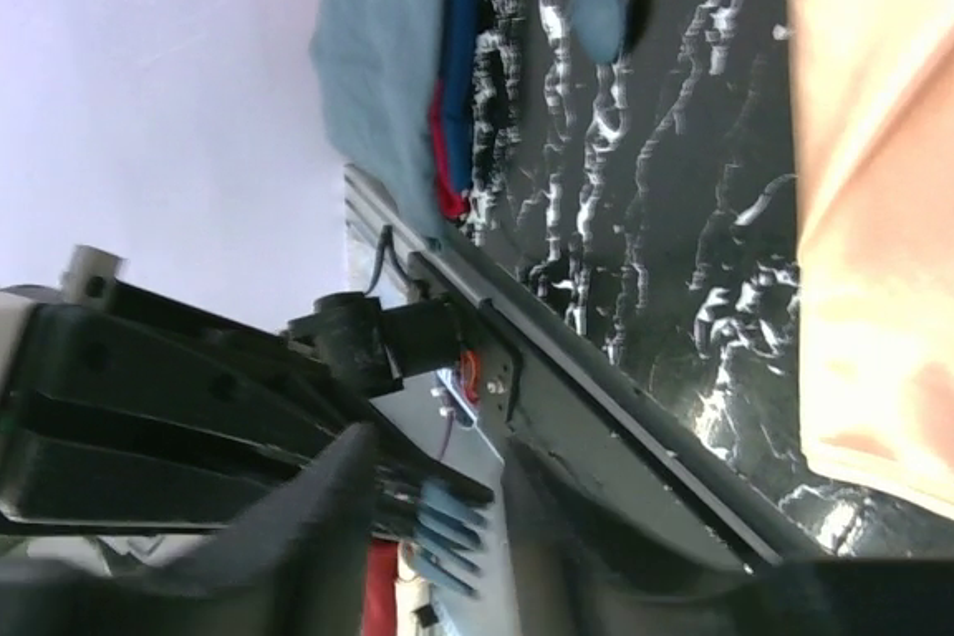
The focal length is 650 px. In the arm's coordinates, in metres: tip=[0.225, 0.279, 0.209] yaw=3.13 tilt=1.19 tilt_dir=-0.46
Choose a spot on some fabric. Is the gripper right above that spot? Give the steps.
Fabric: at (876, 12)
Going straight down, the gripper lands at: (920, 311)
Error right in the picture ≈ -0.038 m
Error up in the picture ≈ 0.090 m
Picture right, in the arm's axes = (cos(yaw), sin(yaw)) = (cos(3.13), sin(3.13)) = (-1.000, 0.012)
Picture up, in the arm's axes = (-sin(yaw), cos(yaw)) = (-0.012, -1.000)
Move = error right · picture right + error up · picture up = -0.038 · (-1.000, 0.012) + 0.090 · (-0.012, -1.000) = (0.037, -0.090) m
Target = tip + move = (0.225, 0.279) + (0.037, -0.090) = (0.262, 0.189) m
Distance to move = √(0.037² + (-0.090)²) = 0.097 m
Lined up (within 0.02 m)? 0.097 ≥ 0.02, so no
